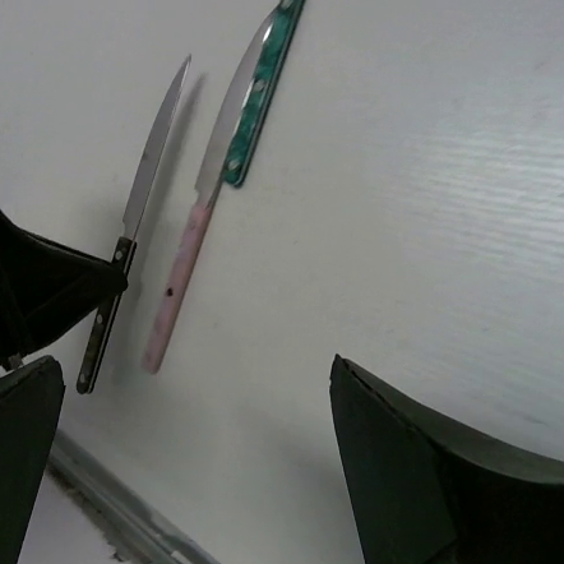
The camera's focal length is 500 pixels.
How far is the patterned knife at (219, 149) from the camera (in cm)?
31.0
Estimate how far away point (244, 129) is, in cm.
29.1
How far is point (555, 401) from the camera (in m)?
0.200
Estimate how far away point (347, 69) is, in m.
0.260
